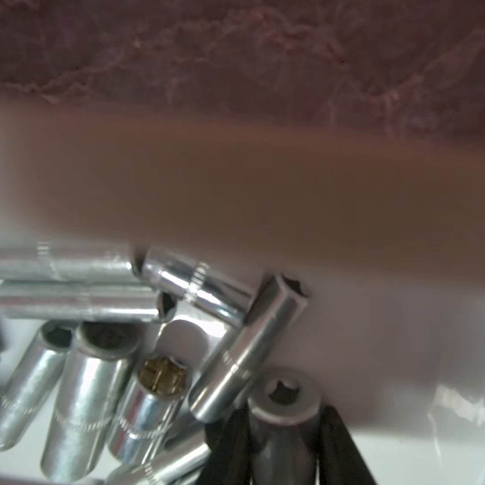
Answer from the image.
longest extent of the short socket near (154, 392) (mm)	36
the short socket near (154, 392) aperture needed (mm)	17
